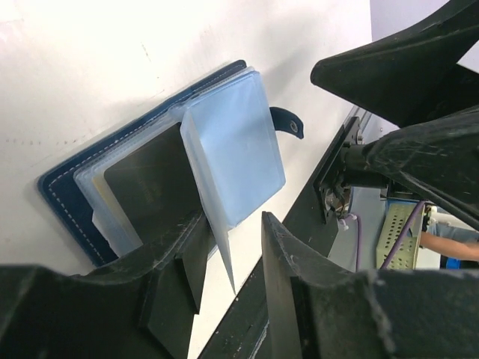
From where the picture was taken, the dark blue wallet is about 123 mm away.
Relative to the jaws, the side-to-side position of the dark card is 43 mm left.
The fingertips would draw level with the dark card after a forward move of 14 mm.
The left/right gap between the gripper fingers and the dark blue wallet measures 73 mm left.
